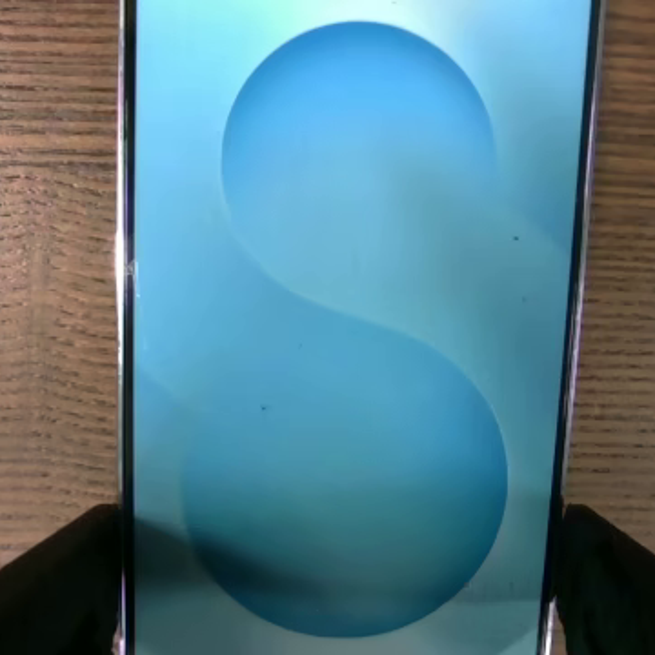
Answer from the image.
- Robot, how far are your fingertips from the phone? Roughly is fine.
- 6 centimetres
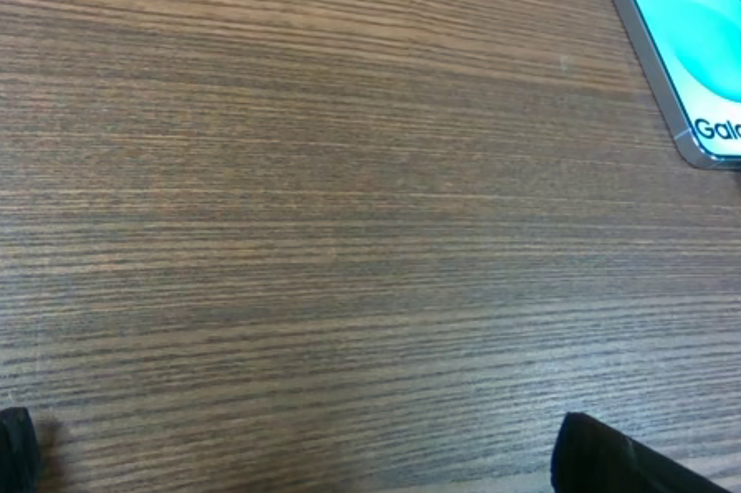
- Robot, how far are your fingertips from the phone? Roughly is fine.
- 21 centimetres
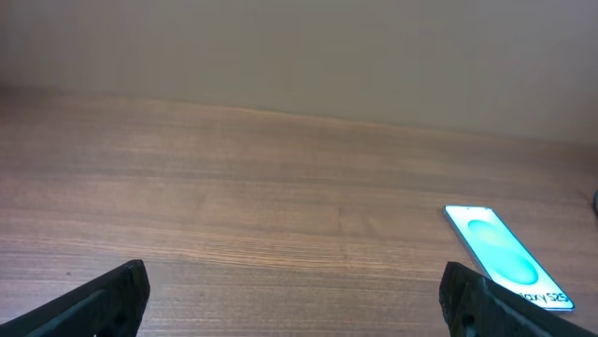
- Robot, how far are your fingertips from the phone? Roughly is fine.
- 32 centimetres
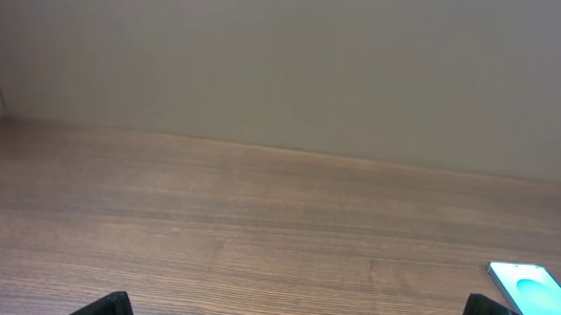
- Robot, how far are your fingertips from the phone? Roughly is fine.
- 36 centimetres
